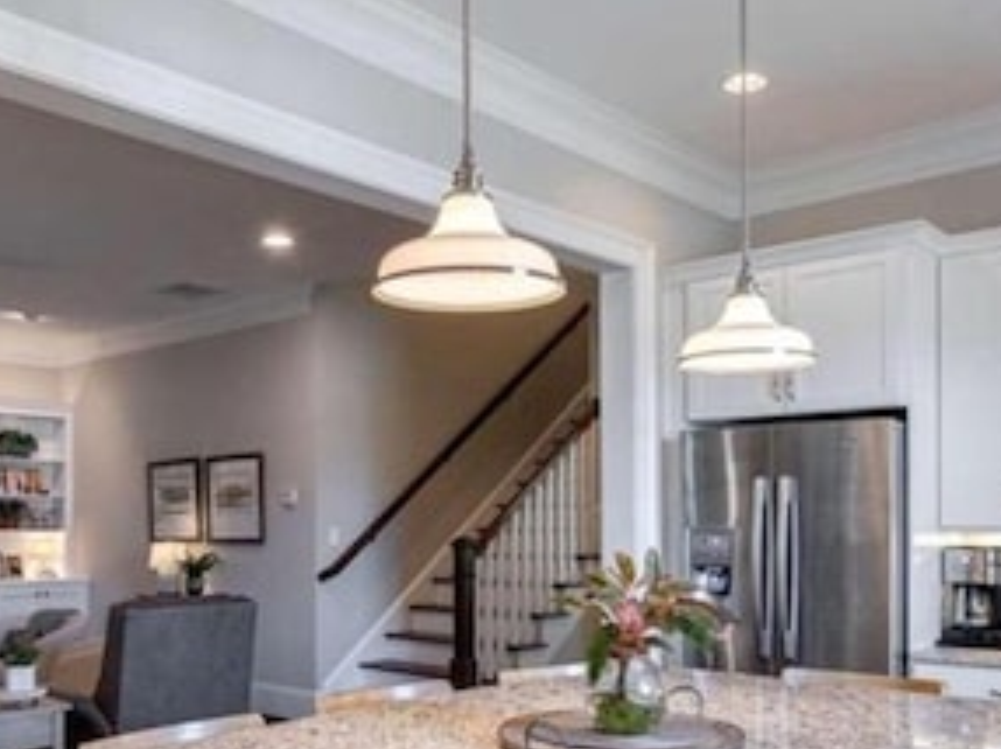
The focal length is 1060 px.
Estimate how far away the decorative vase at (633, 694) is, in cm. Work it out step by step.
Opposite edges: (631, 654), (631, 735)
Actual size ≈ 16.8 cm
Size in pixels = 735 - 654 = 81 px
Distance = focal length · actual size / size in pixels = 1060 · 16.8 / 81 = 219.9 cm
